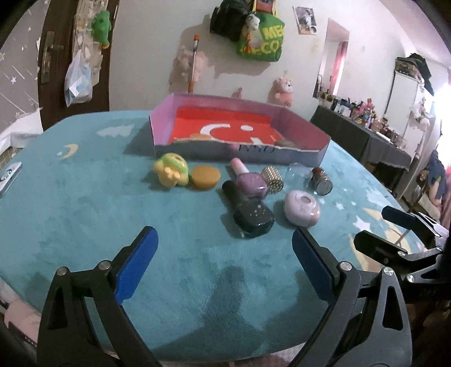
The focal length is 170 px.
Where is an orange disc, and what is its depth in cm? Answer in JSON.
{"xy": [204, 176], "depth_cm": 21.2}
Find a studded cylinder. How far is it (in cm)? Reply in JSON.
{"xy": [272, 179], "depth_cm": 21.8}
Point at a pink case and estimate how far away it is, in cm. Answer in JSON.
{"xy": [302, 207], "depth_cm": 17.7}
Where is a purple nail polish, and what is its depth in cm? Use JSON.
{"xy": [249, 181], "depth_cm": 21.2}
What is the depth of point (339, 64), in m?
1.121
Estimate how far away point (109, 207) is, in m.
0.162
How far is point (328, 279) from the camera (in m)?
0.060
